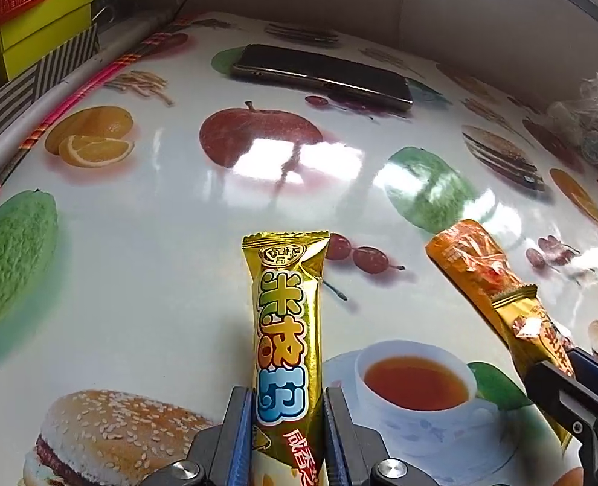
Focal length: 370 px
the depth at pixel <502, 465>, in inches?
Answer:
5.1 in
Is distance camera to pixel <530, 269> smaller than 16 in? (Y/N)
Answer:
Y
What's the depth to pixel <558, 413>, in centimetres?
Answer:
11.0 cm
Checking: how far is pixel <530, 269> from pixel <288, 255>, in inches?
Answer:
7.0 in
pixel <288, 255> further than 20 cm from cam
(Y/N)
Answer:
N
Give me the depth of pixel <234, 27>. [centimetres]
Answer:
39.9 cm
